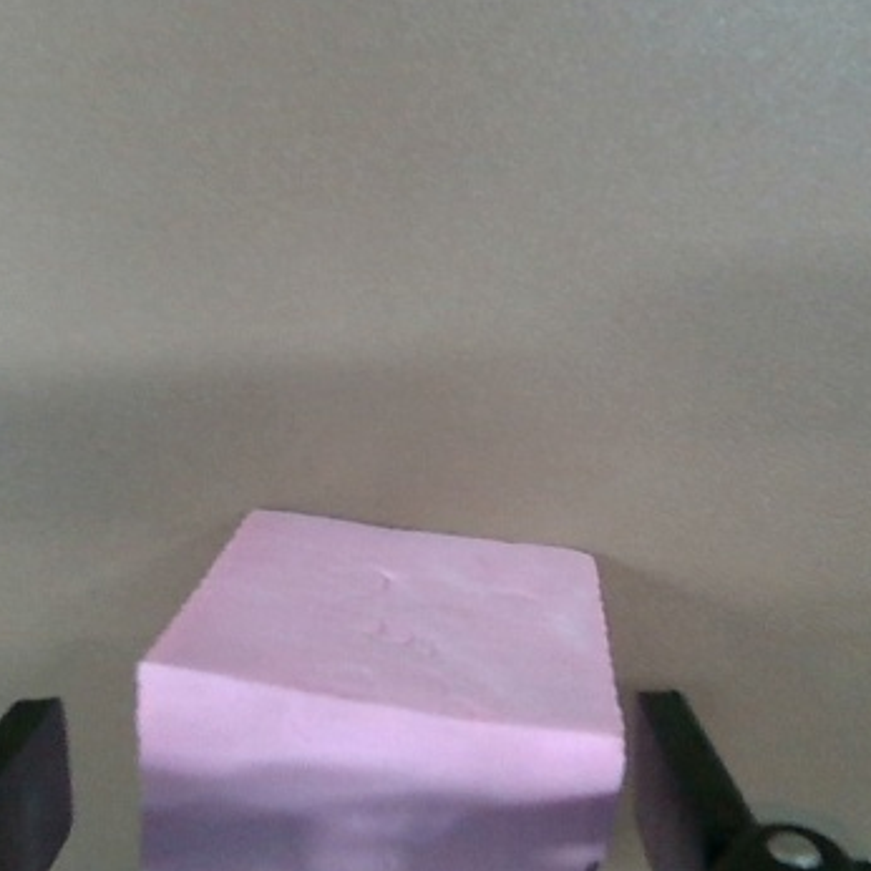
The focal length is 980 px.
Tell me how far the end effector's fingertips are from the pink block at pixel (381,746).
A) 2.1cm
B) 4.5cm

B) 4.5cm

